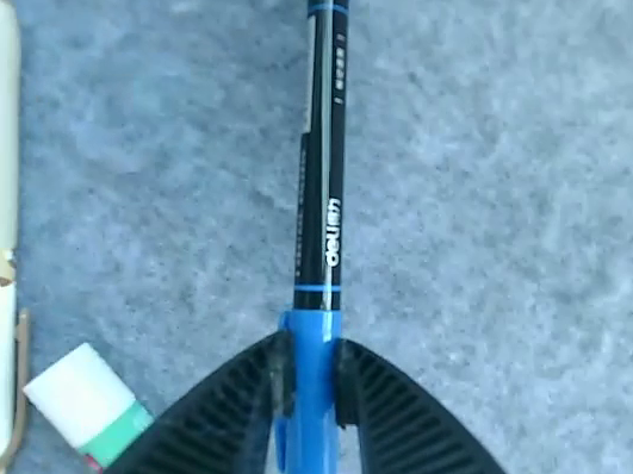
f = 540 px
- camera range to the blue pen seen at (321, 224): 4.9 inches
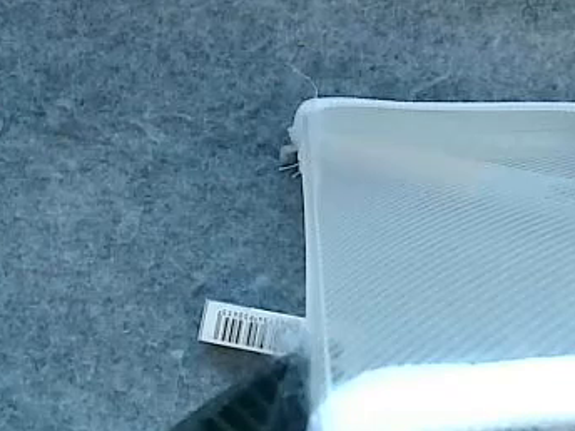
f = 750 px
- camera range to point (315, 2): 11.7 inches
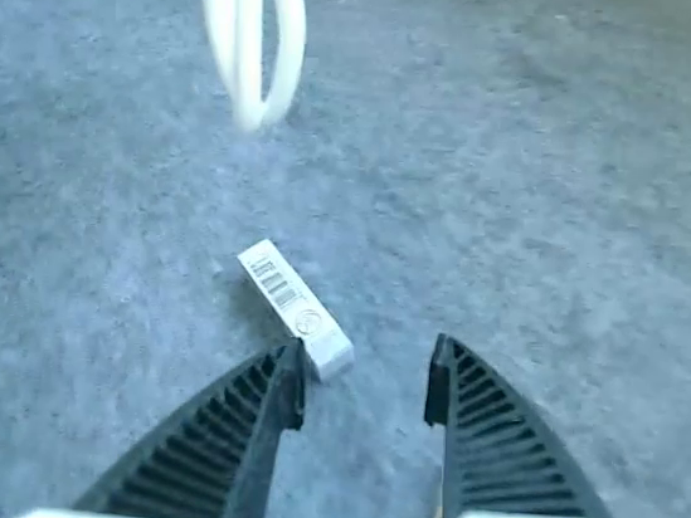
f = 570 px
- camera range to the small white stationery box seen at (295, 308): 8.5 inches
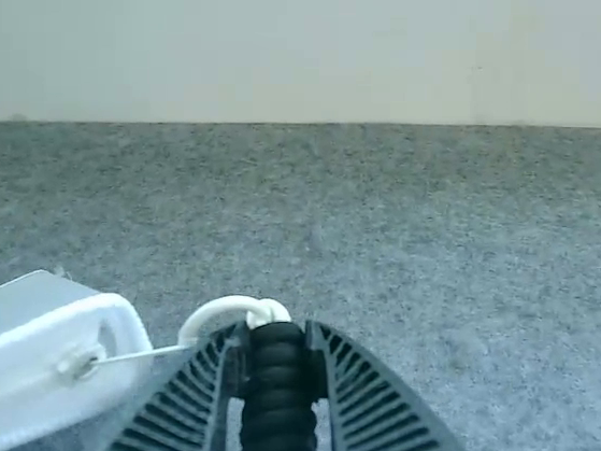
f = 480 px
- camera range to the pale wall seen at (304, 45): 17.5 inches
